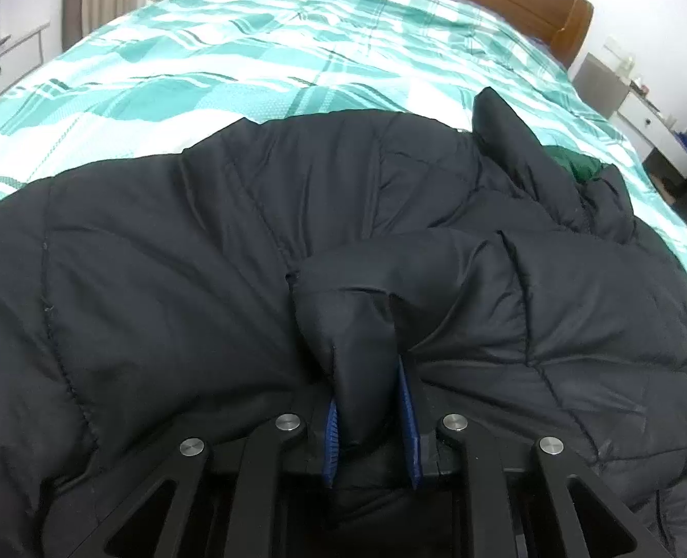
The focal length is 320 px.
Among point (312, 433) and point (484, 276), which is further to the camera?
point (484, 276)

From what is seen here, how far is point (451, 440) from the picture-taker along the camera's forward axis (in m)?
0.07

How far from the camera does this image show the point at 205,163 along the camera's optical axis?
0.13 metres

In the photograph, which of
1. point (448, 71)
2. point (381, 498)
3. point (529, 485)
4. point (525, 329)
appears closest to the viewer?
point (529, 485)

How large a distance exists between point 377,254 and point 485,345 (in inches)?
2.15

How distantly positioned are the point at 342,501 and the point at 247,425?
37 mm

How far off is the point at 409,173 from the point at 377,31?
72.6cm

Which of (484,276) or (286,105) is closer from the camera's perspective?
(484,276)

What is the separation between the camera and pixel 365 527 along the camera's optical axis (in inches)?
2.90

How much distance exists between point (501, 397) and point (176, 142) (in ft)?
0.74

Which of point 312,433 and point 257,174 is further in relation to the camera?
point 257,174

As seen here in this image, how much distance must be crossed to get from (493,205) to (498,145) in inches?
2.65

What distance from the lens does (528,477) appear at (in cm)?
5.7

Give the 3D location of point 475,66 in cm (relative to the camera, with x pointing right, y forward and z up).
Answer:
(33.0, 63.9, 55.6)

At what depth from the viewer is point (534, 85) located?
0.72m

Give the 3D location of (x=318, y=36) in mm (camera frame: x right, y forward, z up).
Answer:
(-50, 421, 408)

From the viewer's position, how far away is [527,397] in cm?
10.0

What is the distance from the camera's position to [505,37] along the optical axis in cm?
84.4

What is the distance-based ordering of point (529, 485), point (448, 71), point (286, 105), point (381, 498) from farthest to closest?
point (448, 71), point (286, 105), point (381, 498), point (529, 485)

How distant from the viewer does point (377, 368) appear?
3.80 inches

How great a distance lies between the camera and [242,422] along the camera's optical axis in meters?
0.09

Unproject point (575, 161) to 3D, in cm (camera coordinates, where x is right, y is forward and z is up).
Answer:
(24.0, 25.2, 12.5)

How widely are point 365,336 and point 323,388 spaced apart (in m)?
0.02
